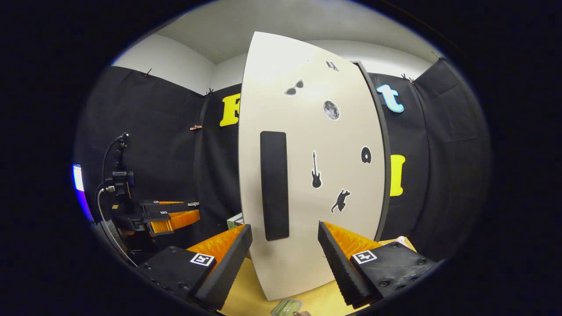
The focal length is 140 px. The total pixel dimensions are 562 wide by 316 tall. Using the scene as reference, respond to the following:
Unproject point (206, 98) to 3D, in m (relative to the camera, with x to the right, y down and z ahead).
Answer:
(-0.753, -0.721, 1.126)

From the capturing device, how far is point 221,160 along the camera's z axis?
39.83 inches

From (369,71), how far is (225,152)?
4.571 ft

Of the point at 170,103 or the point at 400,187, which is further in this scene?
the point at 170,103

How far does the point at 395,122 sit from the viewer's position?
2.189 ft

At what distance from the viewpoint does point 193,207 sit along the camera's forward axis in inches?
37.33

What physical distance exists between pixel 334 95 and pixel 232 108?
996mm

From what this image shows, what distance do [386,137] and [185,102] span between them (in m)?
1.452

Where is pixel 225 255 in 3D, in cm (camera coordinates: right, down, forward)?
(-4.1, 7.8, 7.4)

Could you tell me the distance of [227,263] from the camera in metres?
0.065

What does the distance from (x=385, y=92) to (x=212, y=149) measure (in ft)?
4.640

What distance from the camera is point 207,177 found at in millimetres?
1031

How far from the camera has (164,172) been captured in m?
0.784

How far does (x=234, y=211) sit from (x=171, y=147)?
2.504ft

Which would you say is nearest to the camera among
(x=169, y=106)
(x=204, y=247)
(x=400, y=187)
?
(x=204, y=247)

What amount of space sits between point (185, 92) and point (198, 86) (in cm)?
38.8

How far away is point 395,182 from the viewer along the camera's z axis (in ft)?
2.195

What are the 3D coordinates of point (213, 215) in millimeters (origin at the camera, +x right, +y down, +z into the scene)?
(-576, 512, 999)

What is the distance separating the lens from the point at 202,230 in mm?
931

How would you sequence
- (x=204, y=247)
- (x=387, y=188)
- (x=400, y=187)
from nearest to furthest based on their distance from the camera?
(x=204, y=247)
(x=387, y=188)
(x=400, y=187)

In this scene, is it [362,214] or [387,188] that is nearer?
[362,214]

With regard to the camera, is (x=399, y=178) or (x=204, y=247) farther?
(x=399, y=178)

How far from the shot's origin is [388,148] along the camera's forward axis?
287 mm
